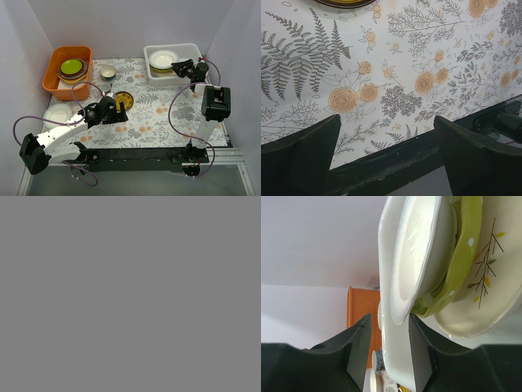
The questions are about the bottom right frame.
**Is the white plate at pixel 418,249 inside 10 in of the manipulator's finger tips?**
Yes.

